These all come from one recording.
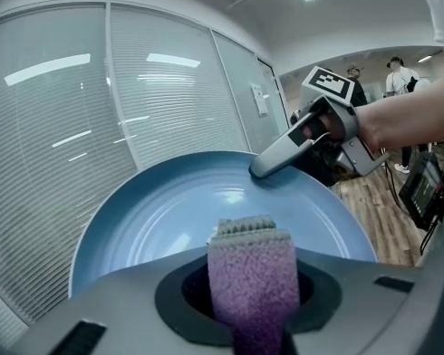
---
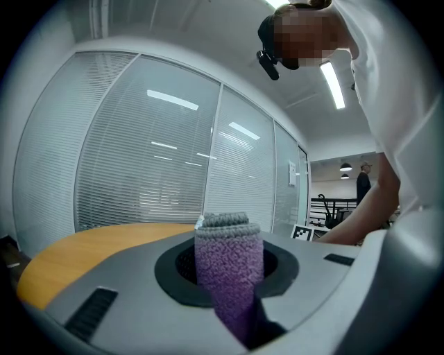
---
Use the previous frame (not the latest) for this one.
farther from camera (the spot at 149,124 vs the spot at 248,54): The spot at 248,54.
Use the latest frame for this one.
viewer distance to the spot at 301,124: 2.7 m.
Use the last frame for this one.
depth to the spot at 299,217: 2.1 m.
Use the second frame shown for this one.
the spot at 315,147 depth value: 2.6 m.
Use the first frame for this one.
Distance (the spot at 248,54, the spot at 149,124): 2.0 m.
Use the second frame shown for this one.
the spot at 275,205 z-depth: 1.5 m.
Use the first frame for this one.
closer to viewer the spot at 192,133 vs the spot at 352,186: The spot at 192,133.
